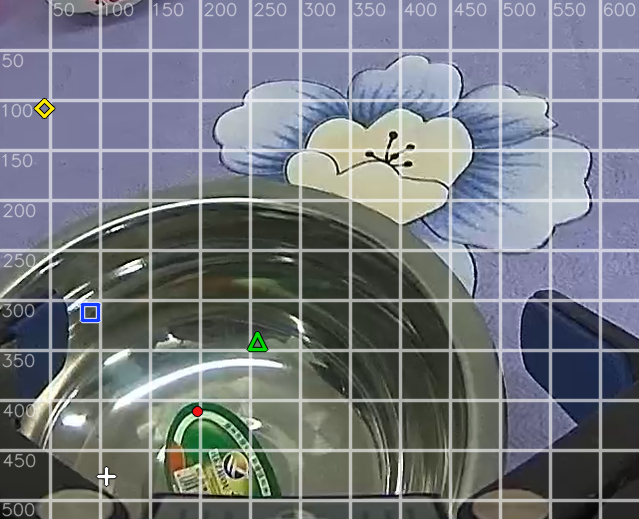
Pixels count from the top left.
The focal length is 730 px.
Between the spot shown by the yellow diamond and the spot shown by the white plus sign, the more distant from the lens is the spot shown by the yellow diamond.
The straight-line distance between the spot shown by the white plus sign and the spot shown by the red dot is 3.0 cm.
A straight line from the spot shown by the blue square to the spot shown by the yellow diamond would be 20.0 cm long.
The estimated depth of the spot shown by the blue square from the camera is 16.1 cm.
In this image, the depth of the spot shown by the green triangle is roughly 16.6 cm.
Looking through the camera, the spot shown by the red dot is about 16.1 cm away.
